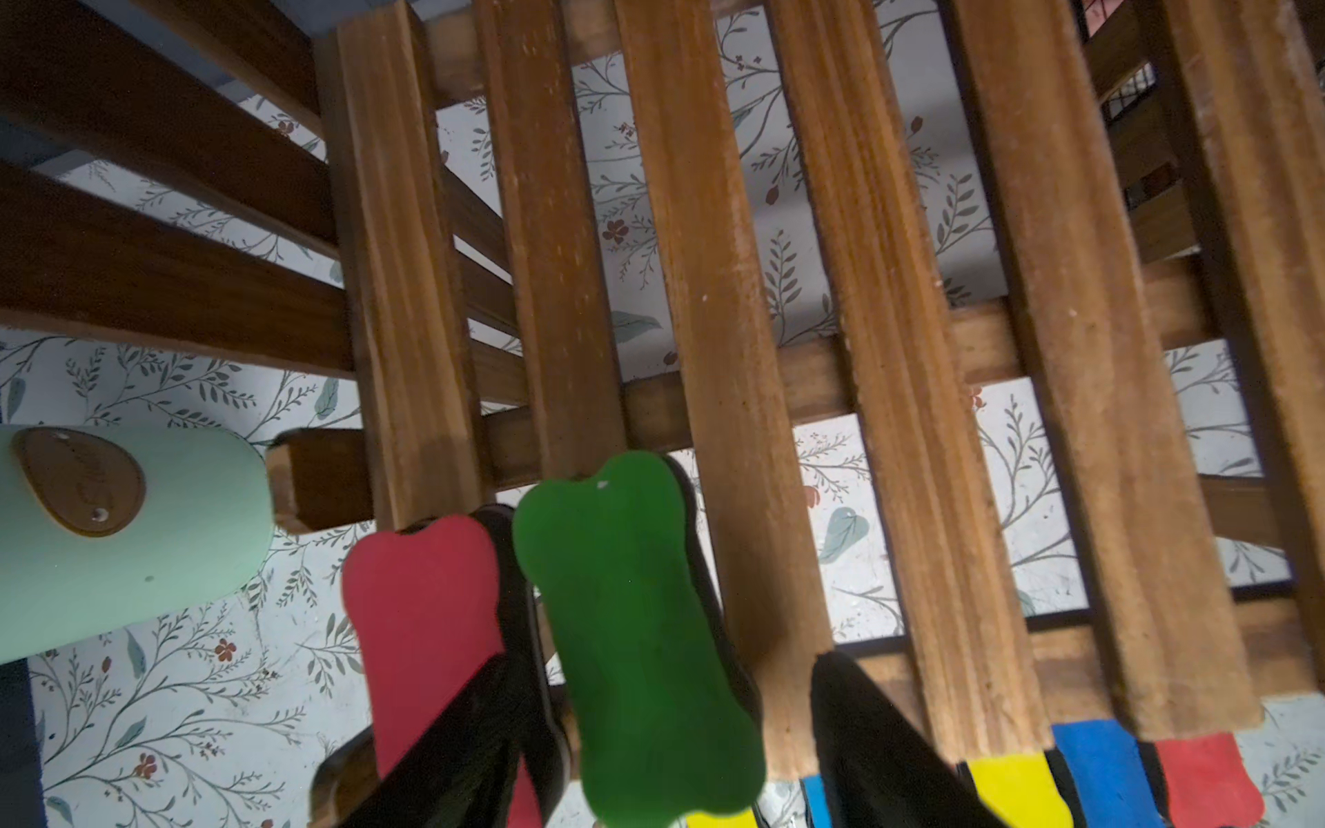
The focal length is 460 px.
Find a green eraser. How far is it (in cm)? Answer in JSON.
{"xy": [604, 533], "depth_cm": 9.4}
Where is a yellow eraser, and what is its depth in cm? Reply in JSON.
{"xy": [1014, 780], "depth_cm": 21.3}
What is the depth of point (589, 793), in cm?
9.2
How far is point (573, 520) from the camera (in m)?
0.10
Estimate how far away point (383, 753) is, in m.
0.10
